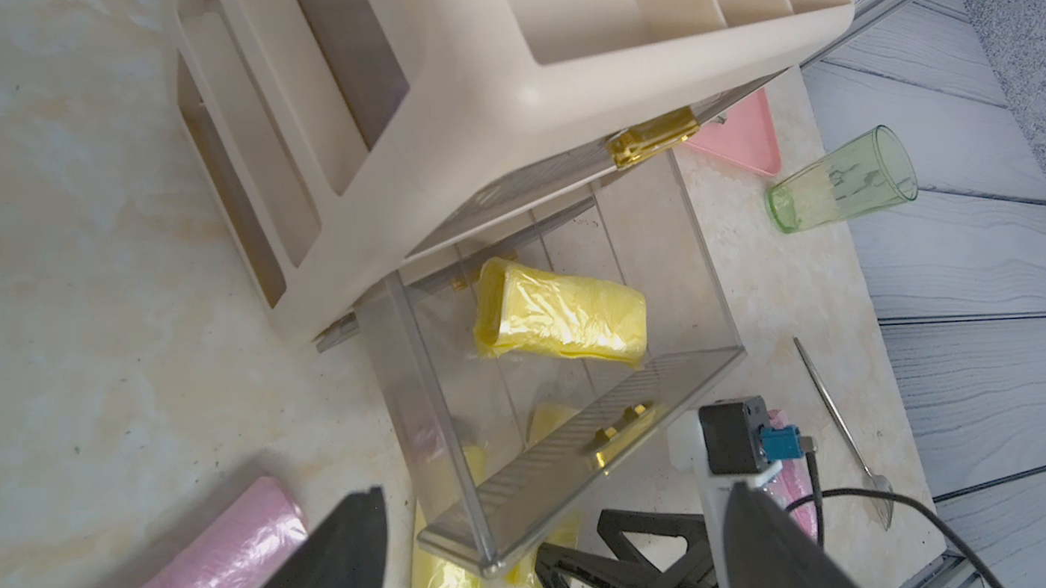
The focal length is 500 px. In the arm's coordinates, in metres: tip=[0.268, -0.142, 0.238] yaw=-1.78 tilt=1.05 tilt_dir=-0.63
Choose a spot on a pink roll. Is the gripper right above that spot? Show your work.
Pink roll: pixel (248, 542)
Where the gripper would land: (294, 487)
Offset right in the picture ≈ -0.020 m
Offset up in the picture ≈ -0.020 m
Picture right, in the arm's axes = (cos(yaw), sin(yaw)) = (cos(-1.78), sin(-1.78)) = (-0.208, -0.978)
Picture up, in the arm's axes = (-sin(yaw), cos(yaw)) = (0.978, -0.208)
Move = offset right · picture right + offset up · picture up = -0.020 · (-0.208, -0.978) + (-0.020) · (0.978, -0.208) = (-0.015, 0.024) m
Goal = tip + move = (0.268, -0.142) + (-0.015, 0.024) = (0.253, -0.118) m
Length of the move = √((-0.015)² + 0.024²) = 0.028 m
Lined up (within 0.02 m)? 0.028 ≥ 0.02, so no
